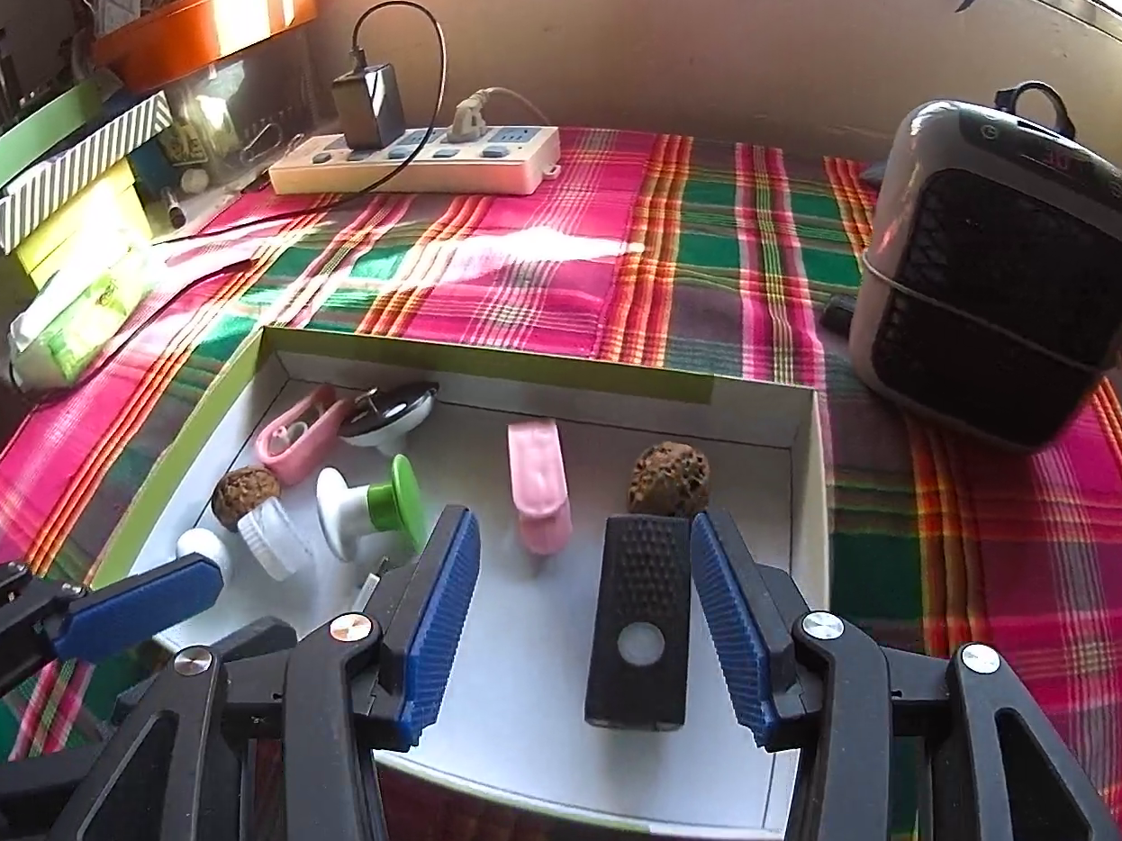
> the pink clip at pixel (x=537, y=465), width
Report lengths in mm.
Approximately 18 mm
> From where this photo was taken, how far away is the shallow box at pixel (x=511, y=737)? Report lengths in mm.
Approximately 140 mm
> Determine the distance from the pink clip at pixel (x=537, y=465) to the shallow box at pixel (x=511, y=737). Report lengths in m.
Approximately 0.088 m
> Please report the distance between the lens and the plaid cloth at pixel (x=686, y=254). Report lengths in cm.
Approximately 31.0 cm
